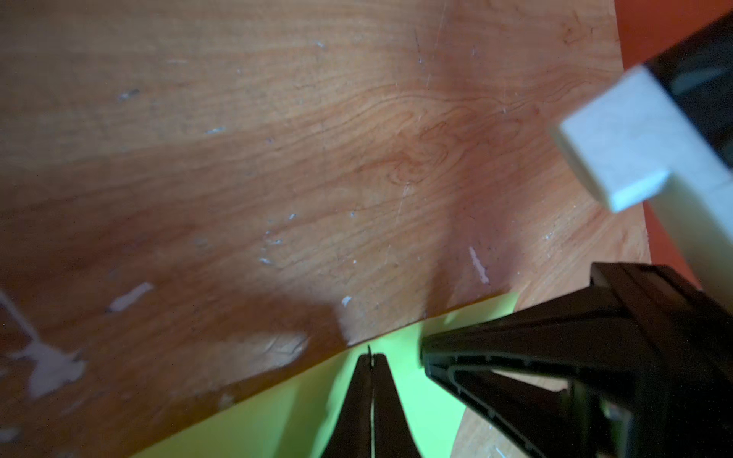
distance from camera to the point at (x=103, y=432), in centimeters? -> roughly 6.7 centimeters
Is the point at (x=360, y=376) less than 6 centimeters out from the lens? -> nope
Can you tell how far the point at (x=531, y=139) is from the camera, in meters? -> roughly 0.201 meters
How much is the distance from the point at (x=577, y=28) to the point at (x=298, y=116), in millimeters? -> roughly 324 millimeters
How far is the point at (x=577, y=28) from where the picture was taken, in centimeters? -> roughly 26.0 centimeters
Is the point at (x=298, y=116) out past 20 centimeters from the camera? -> nope
